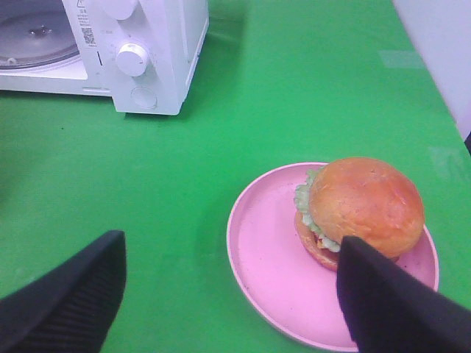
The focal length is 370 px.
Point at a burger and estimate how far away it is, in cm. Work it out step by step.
Position in the image: (365, 210)
Endpoints: (296, 221), (422, 201)
Size in the image = √((422 − 296)² + (221 − 201)²) = 128 px
Actual size ≈ 11.7 cm
Distance from the camera = focal length × actual size / size in the image = 370 × 11.7 / 128 = 33.8 cm
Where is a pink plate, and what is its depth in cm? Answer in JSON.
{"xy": [273, 257], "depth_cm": 38.2}
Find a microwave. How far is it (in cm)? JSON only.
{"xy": [158, 51], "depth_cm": 45.2}
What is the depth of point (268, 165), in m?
0.47
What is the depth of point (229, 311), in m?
0.35
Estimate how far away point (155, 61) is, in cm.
46.3
